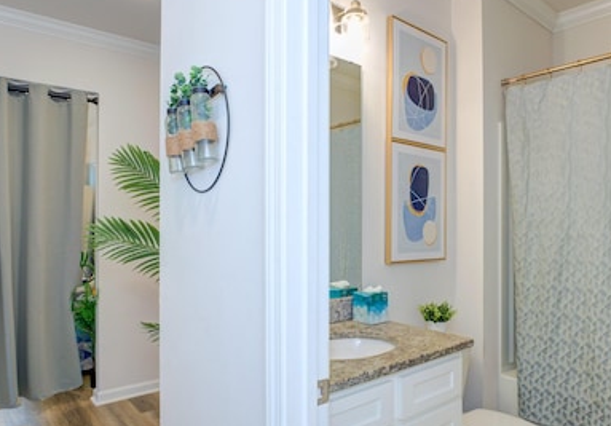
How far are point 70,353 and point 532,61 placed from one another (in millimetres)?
3559

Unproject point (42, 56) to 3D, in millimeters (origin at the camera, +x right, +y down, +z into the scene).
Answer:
(-1695, -1005, 2925)

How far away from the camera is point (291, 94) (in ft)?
3.15

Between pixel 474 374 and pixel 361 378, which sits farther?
pixel 474 374

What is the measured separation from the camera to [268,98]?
97cm

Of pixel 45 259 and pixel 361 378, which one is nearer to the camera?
pixel 361 378

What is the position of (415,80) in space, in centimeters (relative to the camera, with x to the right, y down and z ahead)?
(55, -65, 215)

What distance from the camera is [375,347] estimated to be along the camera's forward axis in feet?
5.25

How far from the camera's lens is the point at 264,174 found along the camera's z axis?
99cm

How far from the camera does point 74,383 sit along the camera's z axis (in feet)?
9.84

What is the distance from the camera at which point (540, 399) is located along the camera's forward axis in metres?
2.18

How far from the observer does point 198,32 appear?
130 centimetres

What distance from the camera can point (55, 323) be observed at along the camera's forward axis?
2.98 meters

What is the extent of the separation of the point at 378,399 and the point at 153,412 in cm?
217

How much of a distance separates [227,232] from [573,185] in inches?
73.5

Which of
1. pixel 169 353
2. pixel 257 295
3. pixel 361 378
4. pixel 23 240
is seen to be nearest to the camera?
pixel 257 295

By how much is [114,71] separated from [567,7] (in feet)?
10.0

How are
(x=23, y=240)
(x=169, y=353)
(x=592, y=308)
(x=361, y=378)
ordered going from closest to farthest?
1. (x=361, y=378)
2. (x=169, y=353)
3. (x=592, y=308)
4. (x=23, y=240)

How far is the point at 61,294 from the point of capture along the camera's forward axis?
9.91ft

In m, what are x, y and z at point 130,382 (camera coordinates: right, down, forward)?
(-1.27, 1.24, 3.17)

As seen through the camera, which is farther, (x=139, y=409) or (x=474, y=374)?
(x=139, y=409)

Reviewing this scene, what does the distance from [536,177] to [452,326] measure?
92 centimetres

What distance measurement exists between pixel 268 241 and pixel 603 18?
285 cm
